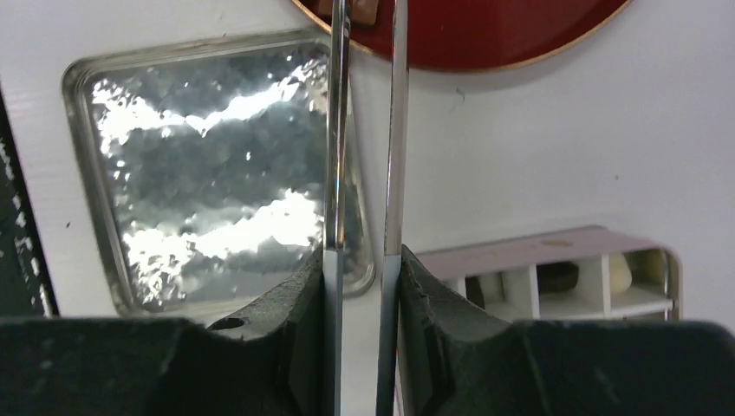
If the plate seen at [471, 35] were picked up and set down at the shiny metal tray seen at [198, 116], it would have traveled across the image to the left.
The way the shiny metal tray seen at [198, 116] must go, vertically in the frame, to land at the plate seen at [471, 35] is up.
